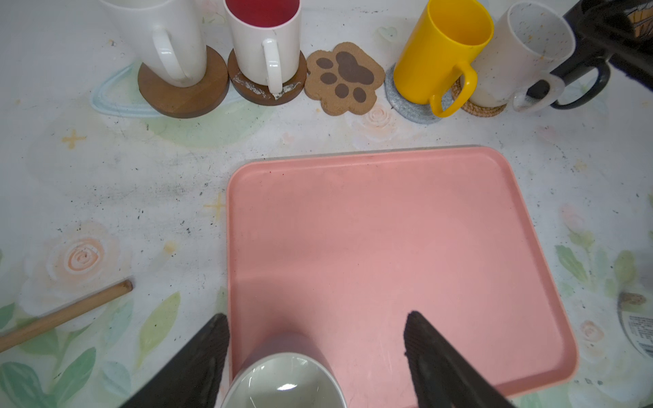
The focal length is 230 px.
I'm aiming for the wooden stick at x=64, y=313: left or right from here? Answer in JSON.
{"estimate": "left"}
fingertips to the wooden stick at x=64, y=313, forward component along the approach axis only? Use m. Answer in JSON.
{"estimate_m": 0.085}
